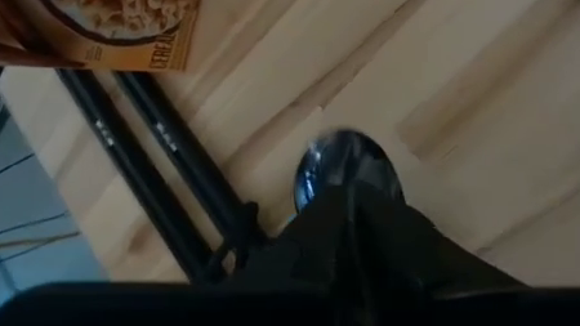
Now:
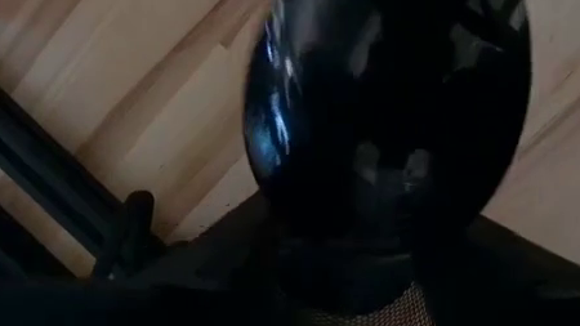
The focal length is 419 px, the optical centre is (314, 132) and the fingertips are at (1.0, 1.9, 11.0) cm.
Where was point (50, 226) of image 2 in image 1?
[199, 209]
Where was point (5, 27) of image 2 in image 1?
[191, 79]
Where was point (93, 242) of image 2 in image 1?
[221, 224]
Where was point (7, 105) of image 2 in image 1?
[185, 130]
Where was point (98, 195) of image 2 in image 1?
[230, 196]
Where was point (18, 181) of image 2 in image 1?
[186, 181]
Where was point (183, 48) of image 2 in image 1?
[296, 105]
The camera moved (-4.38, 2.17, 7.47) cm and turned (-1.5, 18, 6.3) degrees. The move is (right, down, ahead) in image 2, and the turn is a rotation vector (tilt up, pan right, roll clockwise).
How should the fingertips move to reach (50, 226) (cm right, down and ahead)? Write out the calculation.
Match in image 1: (199, 209)
Lens distortion: small
With the camera's turn undone = (199, 209) rotated by (1.5, -18, -6.3) degrees = (50, 230)
Shift in y = 230 − 226 = 4 px, too small to triangulate
Depth ≈ 22.4 cm
Right of the camera ≈ -14.3 cm
Down from the camera ≈ 5.1 cm
Offset = (right, down, depth) − fingertips = (-14.3, 5.1, 22.4) − (1.0, 1.9, 11.0) = (-15.3, 3.2, 11.4) cm
Between the fingers? no
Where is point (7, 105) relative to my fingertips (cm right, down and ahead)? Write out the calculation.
Match in image 1: (185, 130)
Lens distortion: small
With the camera's turn undone = (185, 130) rotated by (1.5, -18, -6.3) degrees = (20, 142)
Shift in y = 142 − 105 = 37 px
Pixels from centre = 142 − 132 = 10 px
Depth = (focal length × move down − pixels from centre × move ahead) / shift = (419 × 2.17 − 10 × 7.47) / 37 = (909.23 − 74.7) / 37 = 834.53 / 37 = 22.6 cm
Right of the camera ≈ -16.9 cm
Down from the camera ≈ -1.5 cm
Offset = (right, down, depth) − fingertips = (-16.9, -1.5, 22.6) − (1.0, 1.9, 11.0) = (-17.9, -3.4, 11.6) cm
Between the fingers? no
